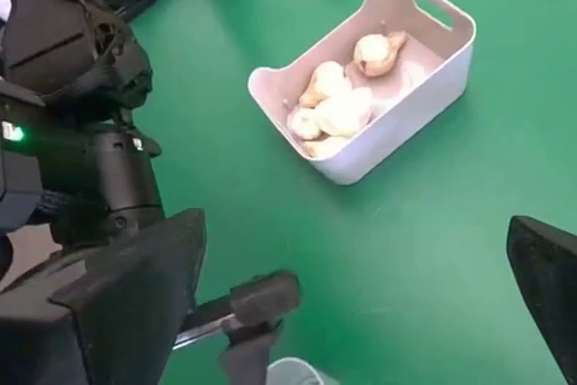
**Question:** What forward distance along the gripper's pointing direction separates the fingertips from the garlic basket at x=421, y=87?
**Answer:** That'd be 10.3 inches.

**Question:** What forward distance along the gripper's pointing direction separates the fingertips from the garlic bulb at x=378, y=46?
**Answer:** That'd be 14.0 inches.

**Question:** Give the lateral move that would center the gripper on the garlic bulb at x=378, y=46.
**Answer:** Something like 1.9 inches to the right.

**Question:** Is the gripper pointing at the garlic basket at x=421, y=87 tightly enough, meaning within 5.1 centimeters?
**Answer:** No.

